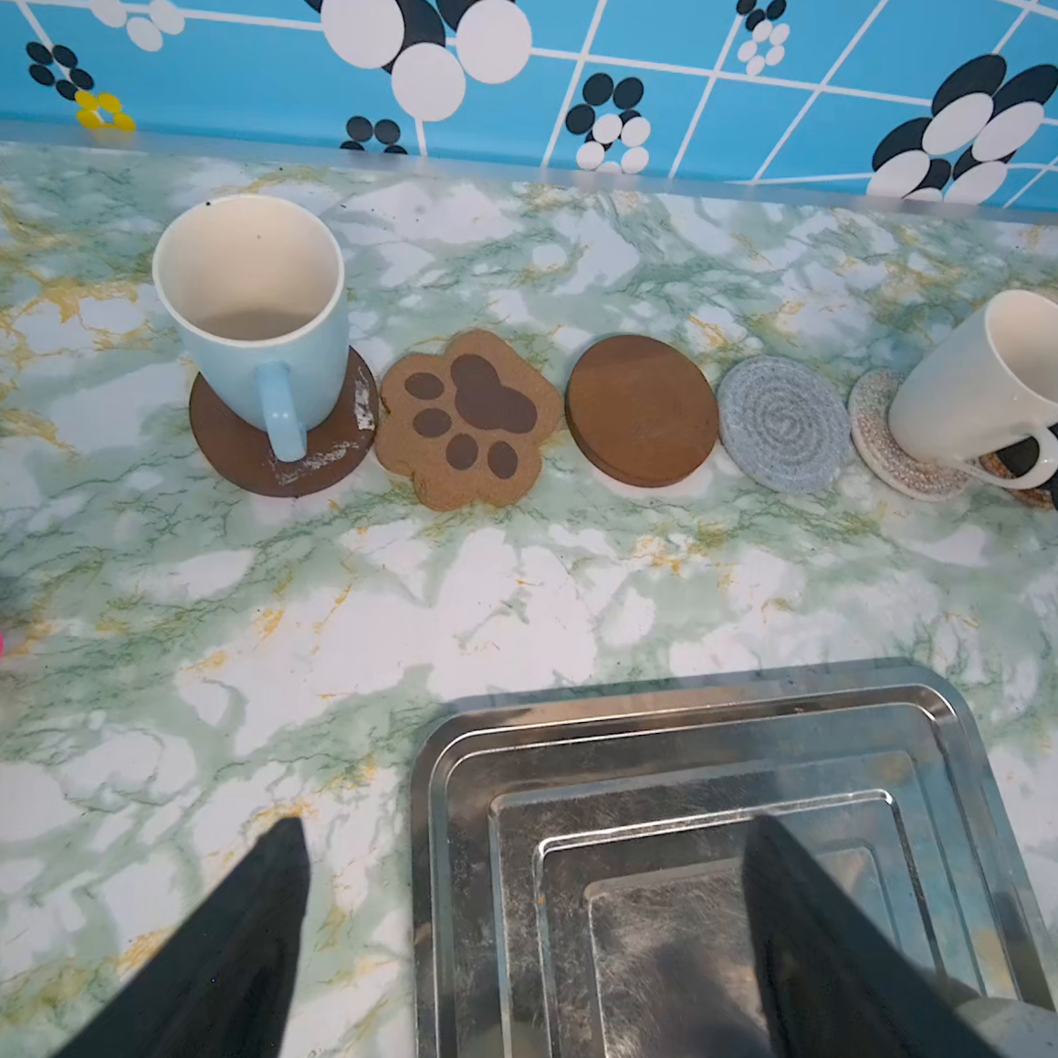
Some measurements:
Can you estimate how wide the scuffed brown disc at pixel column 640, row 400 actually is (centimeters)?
Approx. 11.0 cm

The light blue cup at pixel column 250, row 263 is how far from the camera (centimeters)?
Approx. 32.5 cm

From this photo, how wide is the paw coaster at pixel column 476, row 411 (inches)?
Approx. 4.8 in

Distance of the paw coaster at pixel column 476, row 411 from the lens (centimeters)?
Approx. 41.3 cm

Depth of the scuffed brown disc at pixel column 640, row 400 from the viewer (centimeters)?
Approx. 43.4 cm

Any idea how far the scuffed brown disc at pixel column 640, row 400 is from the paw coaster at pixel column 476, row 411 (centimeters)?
Approx. 11.7 cm

